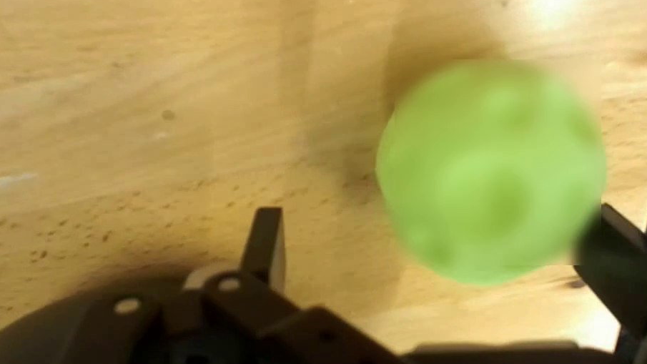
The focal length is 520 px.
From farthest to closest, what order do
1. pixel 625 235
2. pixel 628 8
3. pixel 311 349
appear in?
pixel 628 8, pixel 625 235, pixel 311 349

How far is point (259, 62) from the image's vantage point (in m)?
0.168

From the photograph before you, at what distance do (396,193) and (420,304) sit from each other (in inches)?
3.83

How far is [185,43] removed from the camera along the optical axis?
163 millimetres

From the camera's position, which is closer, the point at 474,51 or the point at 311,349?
the point at 311,349

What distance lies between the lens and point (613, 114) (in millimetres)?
186

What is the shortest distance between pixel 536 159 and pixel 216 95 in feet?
0.327

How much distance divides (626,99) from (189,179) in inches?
6.21

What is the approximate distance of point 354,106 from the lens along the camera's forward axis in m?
0.177

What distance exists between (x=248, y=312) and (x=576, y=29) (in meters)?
0.140

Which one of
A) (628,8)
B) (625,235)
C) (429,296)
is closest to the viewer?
(625,235)

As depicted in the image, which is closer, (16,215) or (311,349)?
(311,349)

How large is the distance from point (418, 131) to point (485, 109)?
0.018 metres

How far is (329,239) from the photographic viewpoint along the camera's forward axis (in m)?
0.205

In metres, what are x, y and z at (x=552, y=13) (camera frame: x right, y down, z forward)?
(0.073, -0.053, 0.166)

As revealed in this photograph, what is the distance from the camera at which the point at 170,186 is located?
0.188 metres

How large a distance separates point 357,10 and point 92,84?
84mm

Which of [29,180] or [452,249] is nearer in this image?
[452,249]

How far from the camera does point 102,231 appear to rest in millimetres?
196

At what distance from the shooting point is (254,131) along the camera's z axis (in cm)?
17.9

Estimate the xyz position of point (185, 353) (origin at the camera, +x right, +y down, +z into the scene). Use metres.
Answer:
(-0.026, 0.033, 0.100)

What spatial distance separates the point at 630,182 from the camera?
203 mm

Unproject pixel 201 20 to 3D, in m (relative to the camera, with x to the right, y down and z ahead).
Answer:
(-0.036, -0.047, 0.160)
